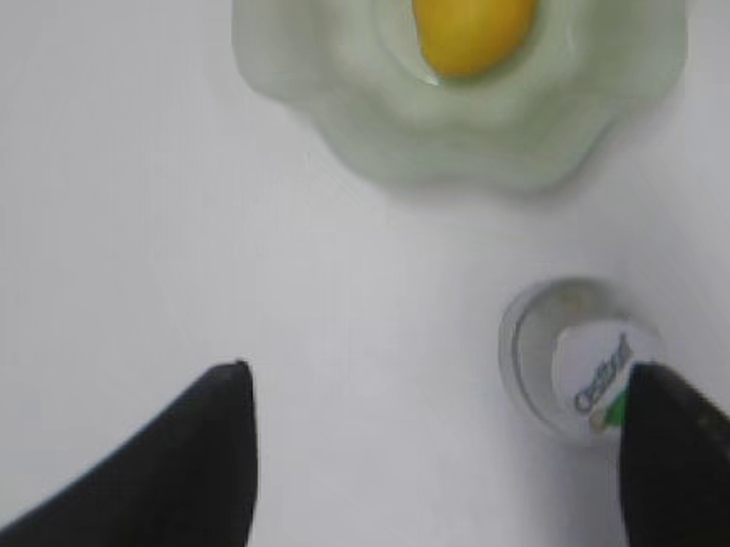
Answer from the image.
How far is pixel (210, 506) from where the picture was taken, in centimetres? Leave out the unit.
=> 10.3
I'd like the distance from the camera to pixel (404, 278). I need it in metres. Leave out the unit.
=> 0.400
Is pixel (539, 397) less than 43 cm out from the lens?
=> yes
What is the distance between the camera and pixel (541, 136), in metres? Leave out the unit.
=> 0.366
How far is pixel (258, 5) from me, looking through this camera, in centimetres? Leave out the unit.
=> 37.3
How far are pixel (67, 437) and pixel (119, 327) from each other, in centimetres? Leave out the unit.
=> 5.8
